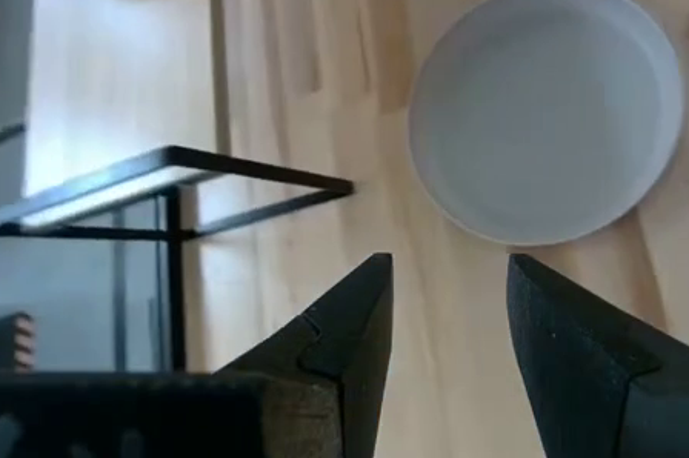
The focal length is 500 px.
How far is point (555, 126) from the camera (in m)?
0.350
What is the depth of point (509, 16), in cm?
37.1
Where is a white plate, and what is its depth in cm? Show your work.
Location: (546, 117)
Opposite edges: (419, 176), (672, 50)
Apparent size = √((672 - 419)² + (176 - 50)²) = 283 px
True size ≈ 19.1 cm
Depth = focal length × true size / apparent size = 500 × 19.1 / 283 = 33.7 cm
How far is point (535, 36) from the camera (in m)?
0.366
